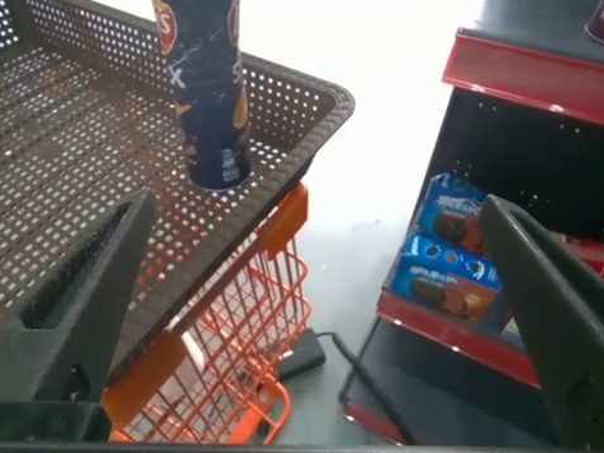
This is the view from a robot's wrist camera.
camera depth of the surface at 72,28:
520 millimetres.
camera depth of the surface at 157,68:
481 millimetres.
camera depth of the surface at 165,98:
487 millimetres.
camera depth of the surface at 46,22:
538 millimetres.
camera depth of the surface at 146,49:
471 millimetres.
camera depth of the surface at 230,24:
304 millimetres.
